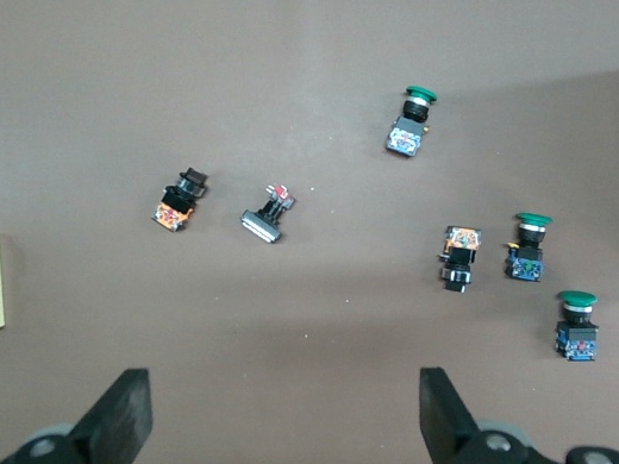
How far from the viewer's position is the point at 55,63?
57.0 cm

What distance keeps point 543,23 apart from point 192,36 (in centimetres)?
42.9

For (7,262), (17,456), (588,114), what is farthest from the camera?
(7,262)

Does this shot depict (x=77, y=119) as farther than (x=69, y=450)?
Yes

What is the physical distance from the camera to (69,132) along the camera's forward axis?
575 millimetres

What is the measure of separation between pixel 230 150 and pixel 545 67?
398 mm

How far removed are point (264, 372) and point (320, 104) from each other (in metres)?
0.343

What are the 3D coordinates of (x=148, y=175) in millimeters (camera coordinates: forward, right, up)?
(575, -202, 71)

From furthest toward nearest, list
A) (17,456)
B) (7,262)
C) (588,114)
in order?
1. (7,262)
2. (588,114)
3. (17,456)

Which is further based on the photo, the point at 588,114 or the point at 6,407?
the point at 6,407

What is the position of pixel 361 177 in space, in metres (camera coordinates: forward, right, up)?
(0.565, 0.064, 0.067)

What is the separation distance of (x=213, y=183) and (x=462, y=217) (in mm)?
310

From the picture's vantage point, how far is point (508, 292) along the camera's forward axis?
56.7 centimetres

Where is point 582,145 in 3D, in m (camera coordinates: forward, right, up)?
(0.551, 0.333, 0.105)

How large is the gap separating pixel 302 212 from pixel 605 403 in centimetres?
44.5

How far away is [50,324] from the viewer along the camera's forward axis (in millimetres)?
593

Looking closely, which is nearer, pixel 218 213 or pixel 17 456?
pixel 17 456

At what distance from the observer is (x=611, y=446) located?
57.4cm

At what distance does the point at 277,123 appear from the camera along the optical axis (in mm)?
564

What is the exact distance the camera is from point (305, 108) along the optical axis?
56.2cm

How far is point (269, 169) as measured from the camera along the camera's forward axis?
0.568 metres

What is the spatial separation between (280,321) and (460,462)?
1.597 feet

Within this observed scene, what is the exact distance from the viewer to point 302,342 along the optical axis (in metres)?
0.581
